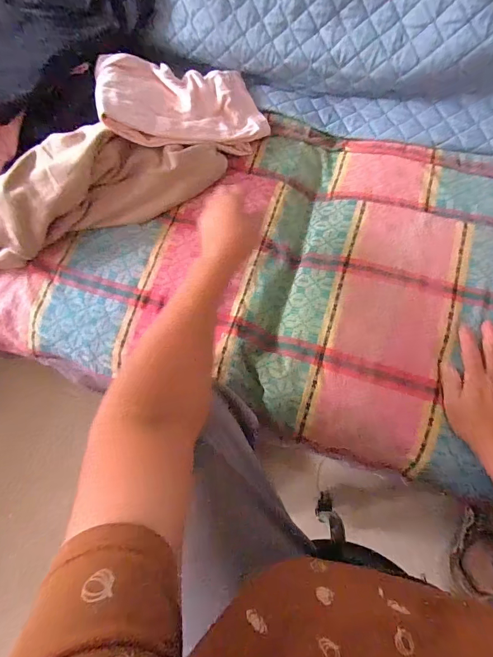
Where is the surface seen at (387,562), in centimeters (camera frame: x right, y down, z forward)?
(21.0, 34.8, 52.1)

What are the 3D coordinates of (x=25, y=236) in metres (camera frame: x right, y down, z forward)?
(-0.355, -0.148, 0.561)

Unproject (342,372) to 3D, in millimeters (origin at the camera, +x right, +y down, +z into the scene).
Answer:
(142, 65, 517)

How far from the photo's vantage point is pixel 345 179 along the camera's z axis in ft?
2.153

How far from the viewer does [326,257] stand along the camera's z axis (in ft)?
1.907

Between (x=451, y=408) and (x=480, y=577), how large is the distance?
0.397 meters

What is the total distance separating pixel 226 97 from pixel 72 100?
1.028 feet

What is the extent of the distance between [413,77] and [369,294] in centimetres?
38.5

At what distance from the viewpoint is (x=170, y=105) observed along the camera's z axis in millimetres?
617

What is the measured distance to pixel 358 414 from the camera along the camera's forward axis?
1.673ft

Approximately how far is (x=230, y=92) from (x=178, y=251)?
334mm

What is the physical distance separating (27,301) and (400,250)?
633mm

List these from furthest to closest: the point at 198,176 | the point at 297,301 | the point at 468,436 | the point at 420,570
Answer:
the point at 420,570 → the point at 198,176 → the point at 297,301 → the point at 468,436

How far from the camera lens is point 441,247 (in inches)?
22.25

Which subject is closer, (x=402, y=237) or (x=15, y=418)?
(x=402, y=237)

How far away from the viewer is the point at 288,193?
0.637 meters

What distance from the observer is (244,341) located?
546mm

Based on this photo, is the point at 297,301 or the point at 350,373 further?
the point at 297,301

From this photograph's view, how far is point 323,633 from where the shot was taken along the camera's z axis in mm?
240

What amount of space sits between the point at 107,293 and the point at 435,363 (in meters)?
0.524

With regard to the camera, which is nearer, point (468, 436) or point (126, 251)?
point (468, 436)

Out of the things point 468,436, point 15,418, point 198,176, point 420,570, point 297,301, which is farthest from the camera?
point 15,418

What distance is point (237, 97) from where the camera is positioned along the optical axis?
2.188 ft
